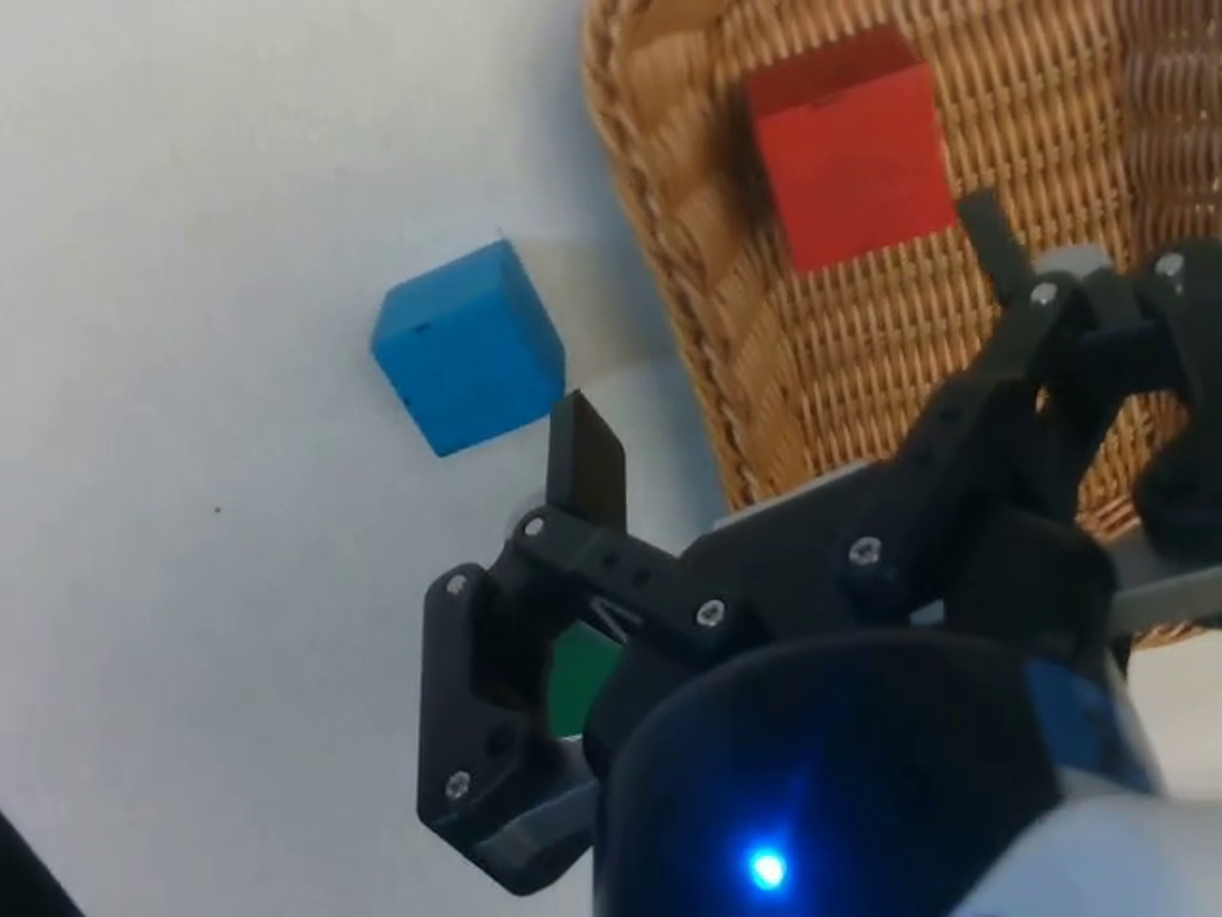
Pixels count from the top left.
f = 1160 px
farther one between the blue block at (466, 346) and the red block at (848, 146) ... The blue block
